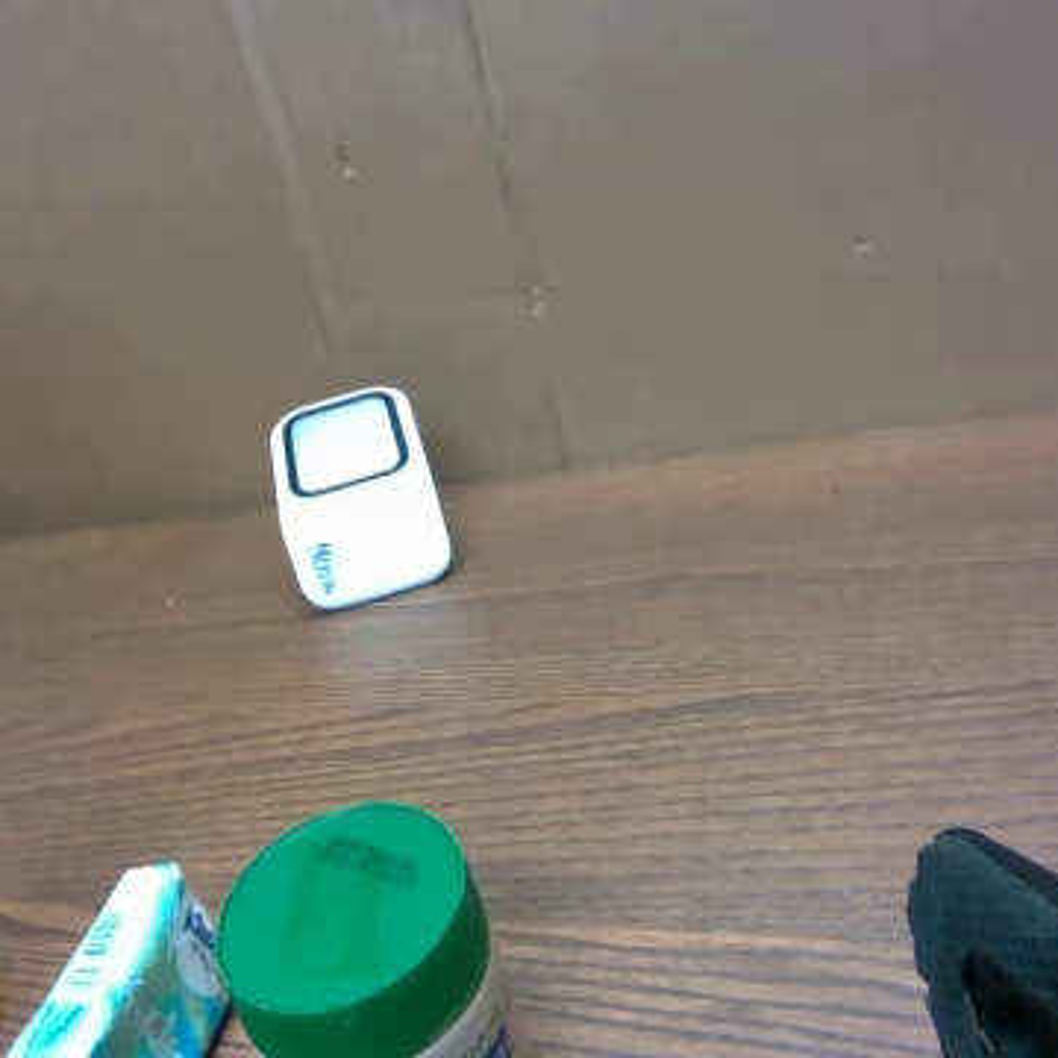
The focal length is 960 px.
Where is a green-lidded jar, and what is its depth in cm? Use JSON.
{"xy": [360, 965], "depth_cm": 21.8}
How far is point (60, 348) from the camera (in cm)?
73.8
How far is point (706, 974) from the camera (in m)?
0.29
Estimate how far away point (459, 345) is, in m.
0.64
